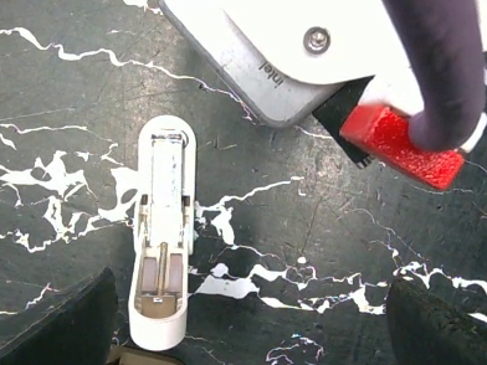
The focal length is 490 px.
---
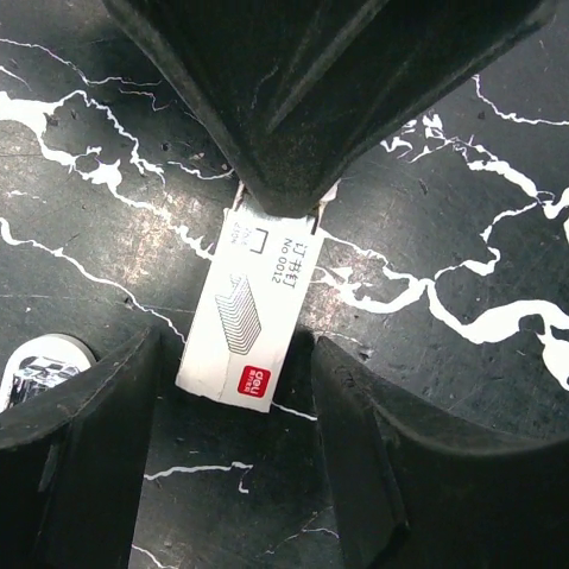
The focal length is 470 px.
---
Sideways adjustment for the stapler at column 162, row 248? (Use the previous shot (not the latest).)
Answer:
left: 0.040 meters
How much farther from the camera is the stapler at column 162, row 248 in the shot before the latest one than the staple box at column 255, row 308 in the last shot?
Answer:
0.082 meters
